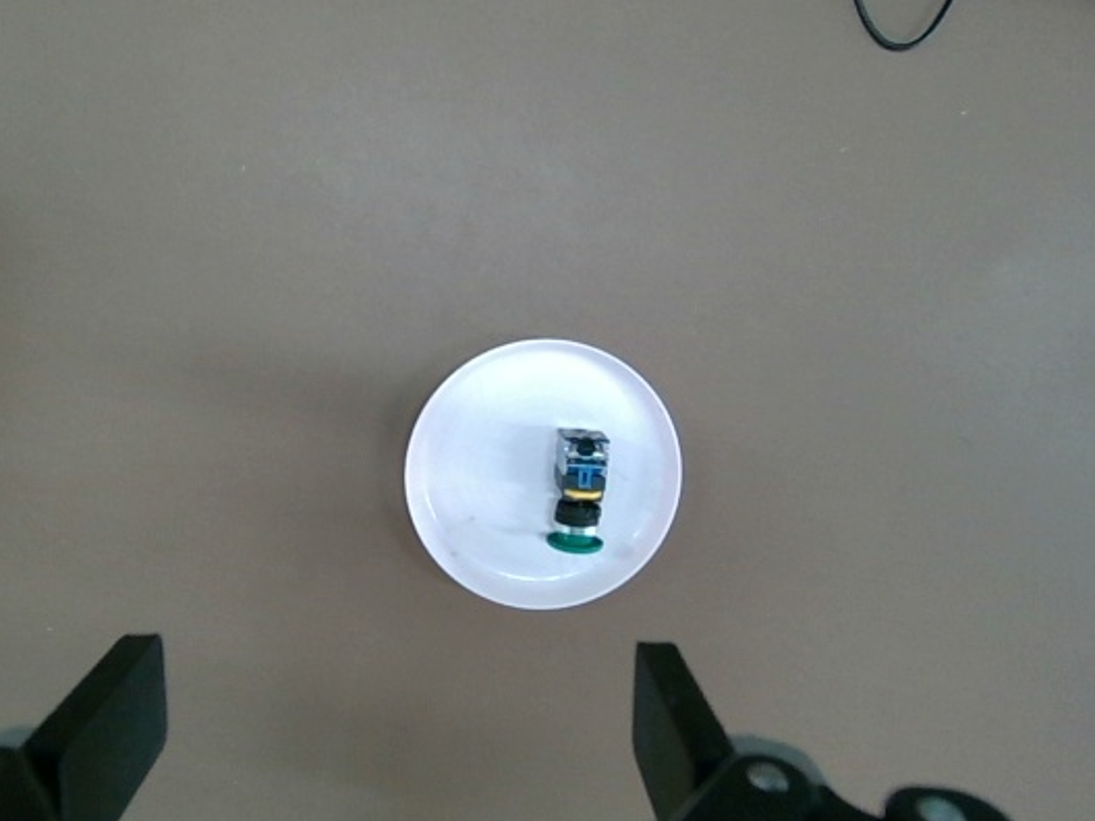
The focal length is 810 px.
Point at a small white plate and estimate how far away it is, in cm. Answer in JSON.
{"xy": [480, 473], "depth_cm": 55.0}
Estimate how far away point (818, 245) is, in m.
0.543
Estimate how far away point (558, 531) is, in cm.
54.4
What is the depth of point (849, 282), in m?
0.546
